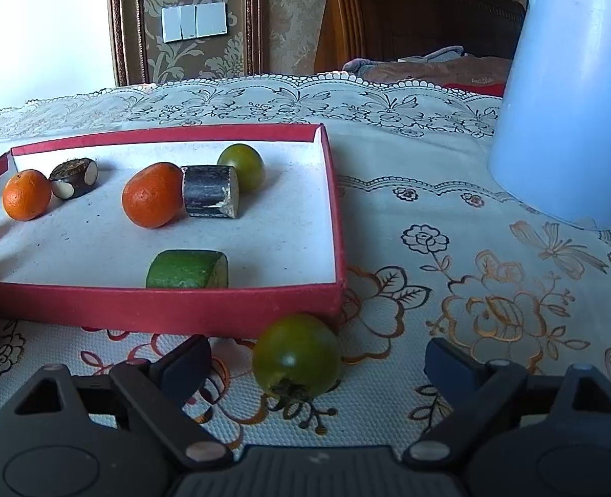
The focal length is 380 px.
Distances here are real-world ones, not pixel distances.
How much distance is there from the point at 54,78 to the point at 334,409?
94.5 cm

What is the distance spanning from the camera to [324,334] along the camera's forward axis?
5.36 inches

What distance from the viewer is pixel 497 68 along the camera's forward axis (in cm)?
129.5

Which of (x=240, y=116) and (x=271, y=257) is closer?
(x=271, y=257)

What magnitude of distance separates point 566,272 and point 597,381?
6.62 inches

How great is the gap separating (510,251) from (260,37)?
975 millimetres

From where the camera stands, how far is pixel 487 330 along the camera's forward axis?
0.170 m

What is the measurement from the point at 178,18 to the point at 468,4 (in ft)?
4.400

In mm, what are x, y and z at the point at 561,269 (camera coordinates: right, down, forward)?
(163, 13, 204)

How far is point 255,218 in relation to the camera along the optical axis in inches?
9.55

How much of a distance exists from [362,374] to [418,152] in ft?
0.800

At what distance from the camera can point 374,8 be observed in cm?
104.3

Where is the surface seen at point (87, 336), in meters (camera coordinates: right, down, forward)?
(-0.108, 0.043, 0.163)

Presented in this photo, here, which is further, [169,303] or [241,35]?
[241,35]

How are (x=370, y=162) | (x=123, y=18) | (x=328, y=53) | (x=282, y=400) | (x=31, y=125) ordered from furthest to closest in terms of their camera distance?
(x=328, y=53), (x=123, y=18), (x=31, y=125), (x=370, y=162), (x=282, y=400)

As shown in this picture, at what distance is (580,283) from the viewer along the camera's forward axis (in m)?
0.193

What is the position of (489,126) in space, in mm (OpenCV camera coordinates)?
(234, -156, 428)

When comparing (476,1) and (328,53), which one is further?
(476,1)

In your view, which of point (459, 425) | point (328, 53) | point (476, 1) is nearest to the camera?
point (459, 425)

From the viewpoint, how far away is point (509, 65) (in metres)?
1.401

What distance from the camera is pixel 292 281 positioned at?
0.198 meters

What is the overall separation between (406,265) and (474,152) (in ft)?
0.696

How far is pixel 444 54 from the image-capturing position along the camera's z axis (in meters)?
1.282
